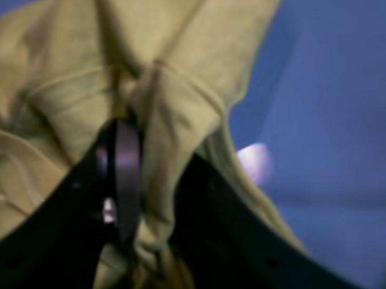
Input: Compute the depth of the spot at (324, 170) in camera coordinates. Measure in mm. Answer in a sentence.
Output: The spot at (324, 170) has a depth from the camera of 142 mm.
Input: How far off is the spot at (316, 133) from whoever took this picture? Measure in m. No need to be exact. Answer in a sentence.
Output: The depth of the spot at (316, 133) is 0.14 m.
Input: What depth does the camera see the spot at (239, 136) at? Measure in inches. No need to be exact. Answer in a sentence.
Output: From where the picture was taken, the spot at (239, 136) is about 6 in away.
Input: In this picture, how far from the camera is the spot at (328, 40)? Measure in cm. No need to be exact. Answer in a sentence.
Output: The spot at (328, 40) has a depth from the camera of 14 cm.
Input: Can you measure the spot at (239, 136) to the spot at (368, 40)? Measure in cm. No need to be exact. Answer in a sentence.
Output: The real-world distance between the spot at (239, 136) and the spot at (368, 40) is approximately 7 cm.
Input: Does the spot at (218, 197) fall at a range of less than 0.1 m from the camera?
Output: yes
